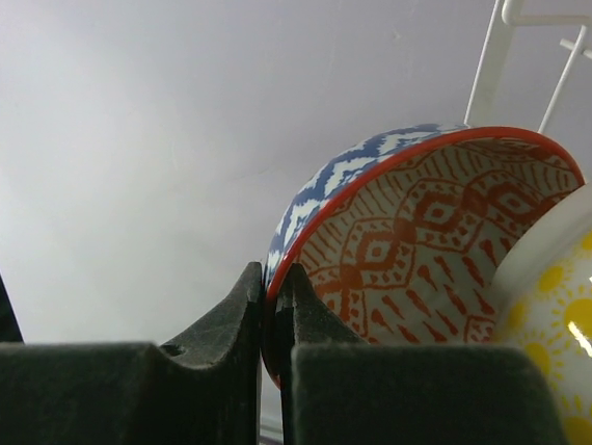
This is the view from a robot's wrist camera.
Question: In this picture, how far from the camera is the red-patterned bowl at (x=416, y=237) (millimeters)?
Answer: 178 millimeters.

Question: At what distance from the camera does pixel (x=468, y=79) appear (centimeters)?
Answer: 37.5 centimeters.

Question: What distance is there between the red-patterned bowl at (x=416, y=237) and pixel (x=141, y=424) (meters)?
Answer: 0.158 meters.

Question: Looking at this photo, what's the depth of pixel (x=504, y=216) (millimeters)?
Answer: 161 millimeters.

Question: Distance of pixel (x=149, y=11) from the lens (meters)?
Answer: 0.423 meters.

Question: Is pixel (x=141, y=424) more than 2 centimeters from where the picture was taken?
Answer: Yes.

